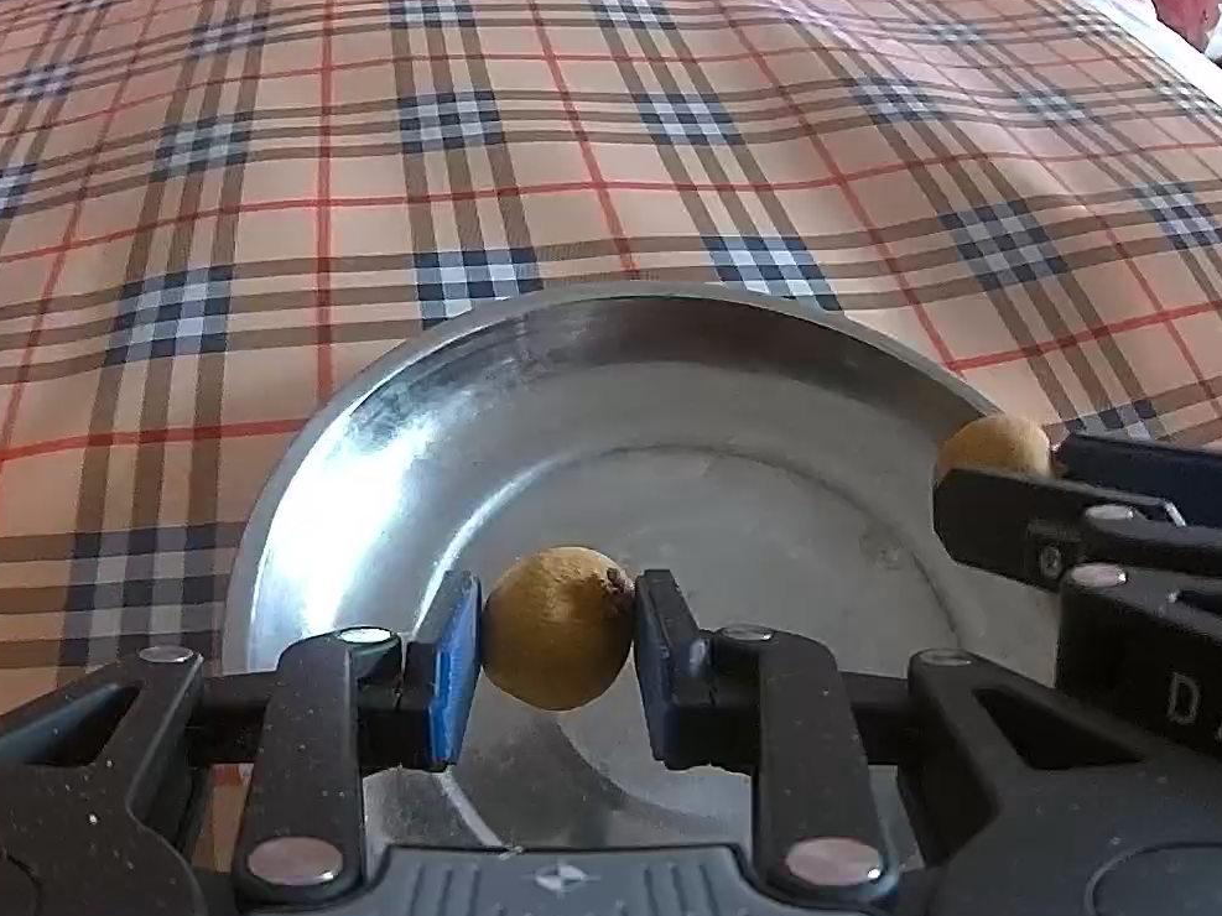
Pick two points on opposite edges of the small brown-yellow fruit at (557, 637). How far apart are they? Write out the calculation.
Physical size ≈ 2.6 cm
Edges: (557, 548), (557, 711)
Size in the image = 711 - 548 = 163 px
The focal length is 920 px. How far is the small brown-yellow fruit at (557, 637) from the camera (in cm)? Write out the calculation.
Distance from the camera = focal length · physical size / size in the image = 920 · 2.6 / 163 = 14.7 cm
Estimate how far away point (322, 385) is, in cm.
25.9
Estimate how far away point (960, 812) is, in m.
0.072
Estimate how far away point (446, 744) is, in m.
0.105
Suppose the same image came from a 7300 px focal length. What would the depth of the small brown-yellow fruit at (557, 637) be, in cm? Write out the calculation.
Distance from the camera = focal length · physical size / size in the image = 7300 · 2.6 / 163 = 116.4 cm
